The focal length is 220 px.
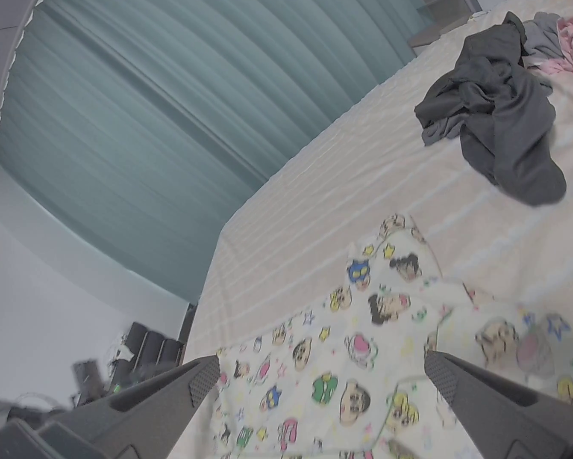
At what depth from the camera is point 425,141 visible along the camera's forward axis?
15.74 inches

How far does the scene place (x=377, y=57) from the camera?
1.081m

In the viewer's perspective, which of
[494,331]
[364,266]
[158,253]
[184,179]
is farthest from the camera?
[158,253]

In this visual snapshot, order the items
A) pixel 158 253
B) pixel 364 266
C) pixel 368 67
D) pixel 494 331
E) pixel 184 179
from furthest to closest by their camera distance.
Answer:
1. pixel 158 253
2. pixel 184 179
3. pixel 368 67
4. pixel 364 266
5. pixel 494 331

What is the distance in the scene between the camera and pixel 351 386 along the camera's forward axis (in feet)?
0.755

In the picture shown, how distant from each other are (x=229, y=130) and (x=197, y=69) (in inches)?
16.61

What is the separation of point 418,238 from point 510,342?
0.185 metres

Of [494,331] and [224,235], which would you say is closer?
[494,331]

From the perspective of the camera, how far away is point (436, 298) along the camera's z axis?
0.208 meters

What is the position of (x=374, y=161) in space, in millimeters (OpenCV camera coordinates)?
(221, -177, 525)

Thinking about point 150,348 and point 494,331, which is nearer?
point 494,331

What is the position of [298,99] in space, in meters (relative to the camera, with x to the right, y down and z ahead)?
(0.055, -0.789, 1.242)

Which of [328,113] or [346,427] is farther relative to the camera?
[328,113]

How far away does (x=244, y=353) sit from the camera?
0.445m

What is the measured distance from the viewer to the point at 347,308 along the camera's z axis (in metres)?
0.312

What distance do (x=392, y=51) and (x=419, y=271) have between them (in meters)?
1.477

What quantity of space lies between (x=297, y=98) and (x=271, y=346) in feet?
4.340

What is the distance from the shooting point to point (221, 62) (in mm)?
1109

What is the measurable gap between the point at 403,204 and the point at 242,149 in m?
1.263

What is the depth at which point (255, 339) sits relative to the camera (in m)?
0.442

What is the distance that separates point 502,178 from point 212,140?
4.922 feet

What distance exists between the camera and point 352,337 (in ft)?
0.904

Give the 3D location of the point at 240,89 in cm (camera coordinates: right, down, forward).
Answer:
(-29.1, -83.1, 120.5)
